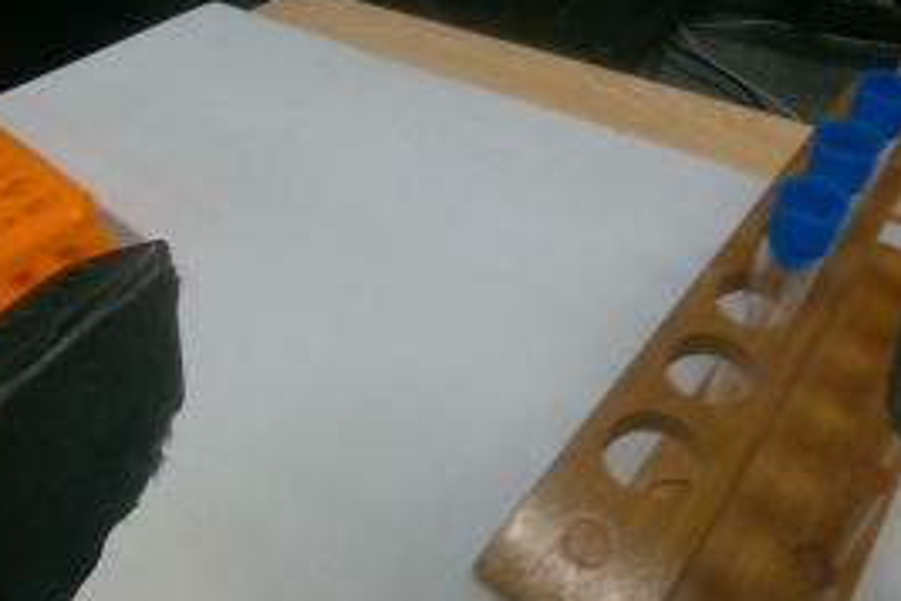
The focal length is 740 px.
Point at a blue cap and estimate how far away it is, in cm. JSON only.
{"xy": [808, 204], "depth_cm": 17.2}
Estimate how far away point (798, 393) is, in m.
0.258
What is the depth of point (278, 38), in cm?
56.3
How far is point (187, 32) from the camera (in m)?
0.588
